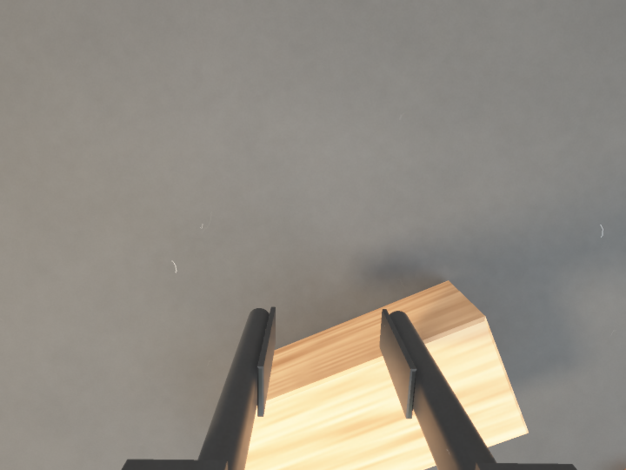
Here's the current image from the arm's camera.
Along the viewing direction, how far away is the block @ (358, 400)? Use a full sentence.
The camera sees the block @ (358, 400) at a depth of 15.1 centimeters.

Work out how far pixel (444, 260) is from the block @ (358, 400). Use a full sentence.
Measured point to point, pixel (444, 260) and the block @ (358, 400) are 7.9 centimeters apart.

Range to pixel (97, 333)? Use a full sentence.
The z-distance from the camera to pixel (97, 333) is 19.5 centimeters.

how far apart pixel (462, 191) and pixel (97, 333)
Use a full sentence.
The actual distance between pixel (462, 191) and pixel (97, 333) is close to 19.8 centimeters.

